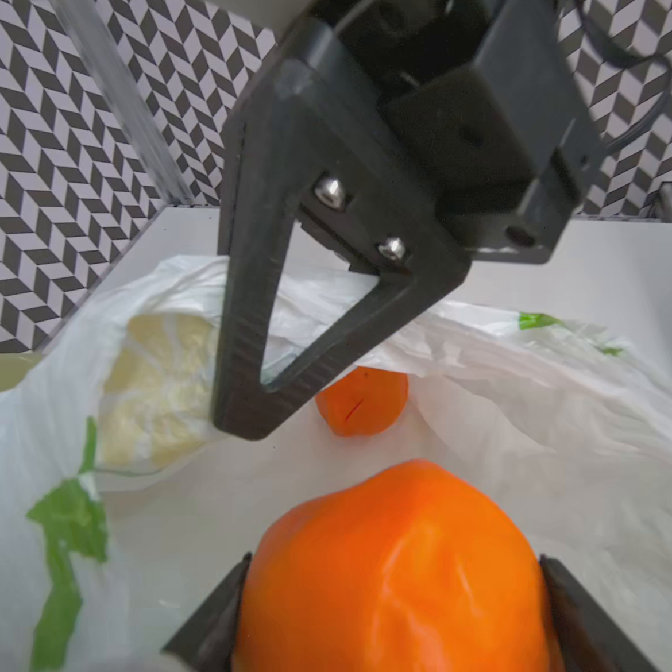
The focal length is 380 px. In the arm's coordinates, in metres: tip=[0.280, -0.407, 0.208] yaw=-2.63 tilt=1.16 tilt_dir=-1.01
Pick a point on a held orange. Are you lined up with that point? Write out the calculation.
Held orange: at (397, 566)
Going straight down, the gripper lands at: (376, 569)
Gap right in the image ≈ 0.007 m
Gap up in the image ≈ -0.006 m
Image right, in the arm's axes = (cos(yaw), sin(yaw)) = (cos(-2.63), sin(-2.63)) = (-0.872, -0.490)
Image up, in the arm's axes = (-sin(yaw), cos(yaw)) = (0.490, -0.872)
Move = gap right * image right + gap up * image up = 0.007 * (-0.872, -0.490) + (-0.006) * (0.490, -0.872) = (-0.009, 0.002) m
Target = tip + move = (0.280, -0.407) + (-0.009, 0.002) = (0.271, -0.405) m
Length of the move = sqrt((-0.009)^2 + 0.002^2) = 0.009 m
Lined up (within 0.02 m)? 0.009 < 0.02, so yes
